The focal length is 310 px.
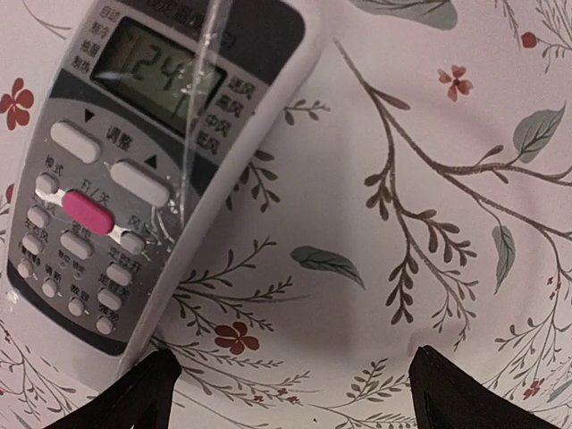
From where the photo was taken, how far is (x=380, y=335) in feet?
0.311

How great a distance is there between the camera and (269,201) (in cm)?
7.9

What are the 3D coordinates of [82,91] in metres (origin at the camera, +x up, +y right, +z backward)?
(0.026, -0.044, -0.052)

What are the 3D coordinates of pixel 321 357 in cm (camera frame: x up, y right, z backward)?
(-4.9, 1.1, -9.6)

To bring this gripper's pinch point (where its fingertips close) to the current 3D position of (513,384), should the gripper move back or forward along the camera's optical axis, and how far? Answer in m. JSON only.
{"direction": "forward", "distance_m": 0.022}

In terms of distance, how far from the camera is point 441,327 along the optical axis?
0.096 meters

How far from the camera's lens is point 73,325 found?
7.0cm

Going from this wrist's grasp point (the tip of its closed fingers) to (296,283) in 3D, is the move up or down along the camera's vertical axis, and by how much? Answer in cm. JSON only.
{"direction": "up", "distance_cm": 3.2}

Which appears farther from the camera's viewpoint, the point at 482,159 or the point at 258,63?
the point at 482,159

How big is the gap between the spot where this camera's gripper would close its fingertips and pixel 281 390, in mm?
15

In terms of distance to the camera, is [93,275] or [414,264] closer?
[93,275]

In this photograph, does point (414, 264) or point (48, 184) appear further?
point (414, 264)

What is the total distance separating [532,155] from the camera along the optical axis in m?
0.078

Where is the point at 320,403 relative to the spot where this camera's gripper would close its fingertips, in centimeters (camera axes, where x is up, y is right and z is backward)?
(-2.3, 1.2, -1.1)

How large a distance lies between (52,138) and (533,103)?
0.451ft

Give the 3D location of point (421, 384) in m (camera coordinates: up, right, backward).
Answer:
(-0.060, 0.046, -0.088)

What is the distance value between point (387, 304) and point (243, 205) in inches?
2.15

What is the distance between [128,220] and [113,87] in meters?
0.029

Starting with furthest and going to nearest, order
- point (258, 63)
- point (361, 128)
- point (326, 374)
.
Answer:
point (326, 374) → point (361, 128) → point (258, 63)

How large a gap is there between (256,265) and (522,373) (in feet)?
0.504

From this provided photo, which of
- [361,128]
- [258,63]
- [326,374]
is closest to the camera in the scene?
[258,63]

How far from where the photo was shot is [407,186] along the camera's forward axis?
8.0cm

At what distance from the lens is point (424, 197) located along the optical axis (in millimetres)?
81

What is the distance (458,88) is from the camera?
2.83 inches

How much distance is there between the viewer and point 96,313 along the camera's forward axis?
68mm

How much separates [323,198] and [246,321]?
0.146ft
